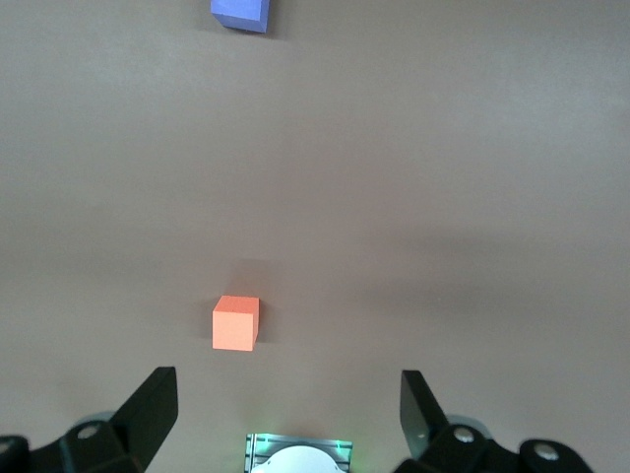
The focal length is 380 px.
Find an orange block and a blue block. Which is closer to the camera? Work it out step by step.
Orange block: pixel (234, 314), depth ≈ 56.3 cm
Blue block: pixel (248, 15), depth ≈ 45.2 cm
Comparison: 45.2 < 56.3
Closer to the camera: blue block
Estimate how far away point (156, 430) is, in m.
0.131
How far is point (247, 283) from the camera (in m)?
0.610
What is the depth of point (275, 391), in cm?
66.8
